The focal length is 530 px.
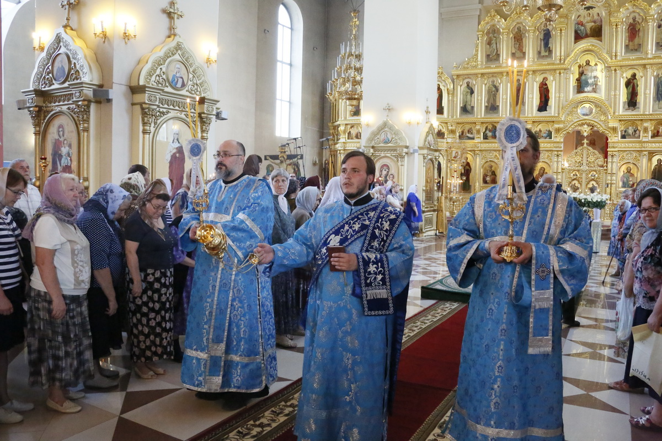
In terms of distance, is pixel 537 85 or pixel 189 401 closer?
pixel 189 401

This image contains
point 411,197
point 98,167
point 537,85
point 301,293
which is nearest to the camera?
point 301,293

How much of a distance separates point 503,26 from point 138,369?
21168 millimetres

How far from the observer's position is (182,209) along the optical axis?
17.9 feet

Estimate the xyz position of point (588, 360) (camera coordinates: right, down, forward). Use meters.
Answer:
(2.44, 1.33, 5.02)

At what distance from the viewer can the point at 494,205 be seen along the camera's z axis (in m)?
2.78

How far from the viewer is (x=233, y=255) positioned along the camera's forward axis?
11.4 ft

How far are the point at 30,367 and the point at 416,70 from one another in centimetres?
1543

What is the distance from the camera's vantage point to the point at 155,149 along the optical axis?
937cm

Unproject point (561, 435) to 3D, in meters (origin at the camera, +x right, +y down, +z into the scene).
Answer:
(1.15, 1.07, 2.63)

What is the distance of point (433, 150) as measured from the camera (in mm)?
18391

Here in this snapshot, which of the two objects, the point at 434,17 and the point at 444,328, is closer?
the point at 444,328

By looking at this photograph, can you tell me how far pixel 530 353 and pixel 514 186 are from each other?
0.82 m

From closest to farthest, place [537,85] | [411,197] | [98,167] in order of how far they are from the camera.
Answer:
1. [98,167]
2. [411,197]
3. [537,85]

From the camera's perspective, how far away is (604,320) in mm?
6598

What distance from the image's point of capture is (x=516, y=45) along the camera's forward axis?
21.5 m

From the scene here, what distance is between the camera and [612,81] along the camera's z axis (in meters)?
20.0

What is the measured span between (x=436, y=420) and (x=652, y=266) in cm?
185

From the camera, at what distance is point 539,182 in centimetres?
277

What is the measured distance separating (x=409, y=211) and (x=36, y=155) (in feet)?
28.8

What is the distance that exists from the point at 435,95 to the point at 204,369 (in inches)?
678

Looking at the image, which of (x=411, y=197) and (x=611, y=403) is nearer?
(x=611, y=403)

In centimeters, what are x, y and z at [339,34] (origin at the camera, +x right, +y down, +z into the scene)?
(35, -771, 2189)
